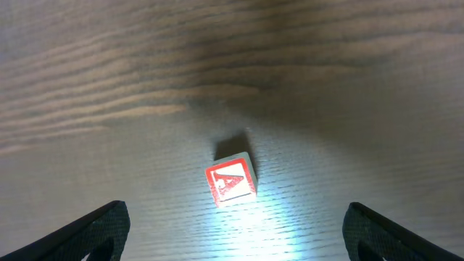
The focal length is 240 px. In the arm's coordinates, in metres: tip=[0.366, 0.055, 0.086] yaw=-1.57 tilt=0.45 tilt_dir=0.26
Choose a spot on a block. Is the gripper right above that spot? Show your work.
Block: pixel (230, 177)
Going straight down, the gripper lands at: (244, 178)
Offset right in the picture ≈ -0.010 m
Offset up in the picture ≈ 0.000 m
Picture right, in the arm's axes = (cos(yaw), sin(yaw)) = (cos(-1.57), sin(-1.57)) = (0.001, -1.000)
Picture up, in the arm's axes = (-sin(yaw), cos(yaw)) = (1.000, 0.001)
Move = offset right * picture right + offset up * picture up = -0.010 * (0.001, -1.000) + 0.000 * (1.000, 0.001) = (0.000, 0.010) m
Goal = tip + move = (0.366, 0.055) + (0.000, 0.010) = (0.366, 0.065) m
Distance to move = sqrt(0.000^2 + 0.010^2) = 0.010 m
Lined up (within 0.02 m)? 0.010 < 0.02, so yes
